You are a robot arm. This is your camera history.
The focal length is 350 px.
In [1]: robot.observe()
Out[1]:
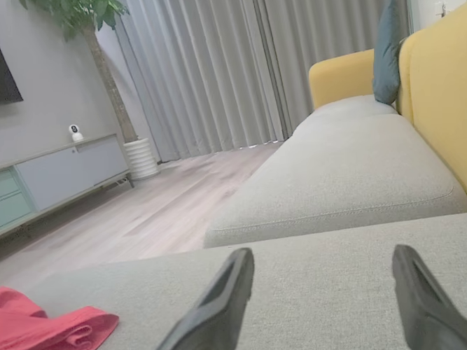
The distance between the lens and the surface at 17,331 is 0.37 meters.
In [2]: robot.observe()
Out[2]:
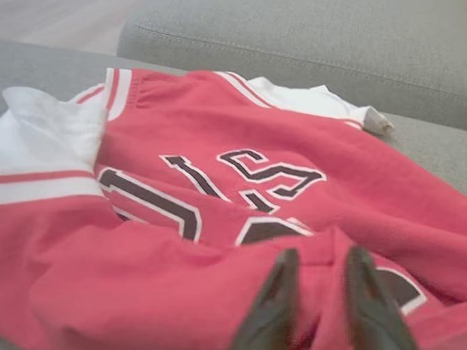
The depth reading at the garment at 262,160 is 0.20 meters.
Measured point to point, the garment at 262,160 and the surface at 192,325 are 0.12 meters apart.
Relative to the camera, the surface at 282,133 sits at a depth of 0.21 meters.
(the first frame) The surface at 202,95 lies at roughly 4.21 meters from the camera.
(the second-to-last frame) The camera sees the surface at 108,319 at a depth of 0.39 meters.
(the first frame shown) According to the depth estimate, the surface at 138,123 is 4.35 meters from the camera.
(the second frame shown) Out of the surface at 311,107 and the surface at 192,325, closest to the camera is the surface at 192,325.
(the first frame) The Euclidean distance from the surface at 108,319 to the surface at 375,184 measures 0.51 meters.
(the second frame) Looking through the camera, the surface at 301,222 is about 0.15 meters away.
